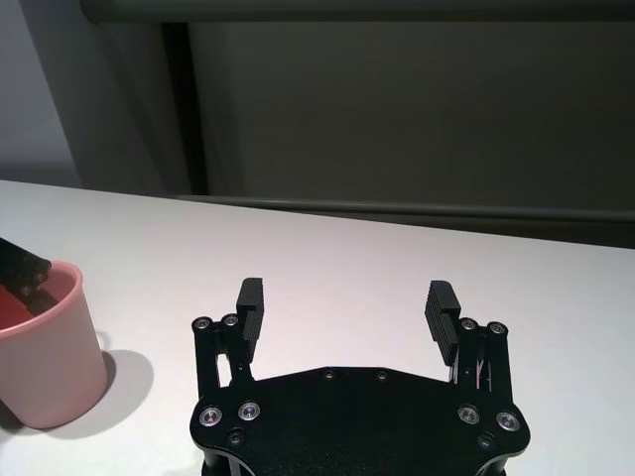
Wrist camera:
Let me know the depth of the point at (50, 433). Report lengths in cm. 23.3 centimetres.
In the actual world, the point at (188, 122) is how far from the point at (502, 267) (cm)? 82.1 centimetres.
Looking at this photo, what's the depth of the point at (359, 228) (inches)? 17.6 inches.
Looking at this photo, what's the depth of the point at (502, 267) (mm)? 380 millimetres.
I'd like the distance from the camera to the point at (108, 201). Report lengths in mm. 516 millimetres.
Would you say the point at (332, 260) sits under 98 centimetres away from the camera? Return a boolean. True
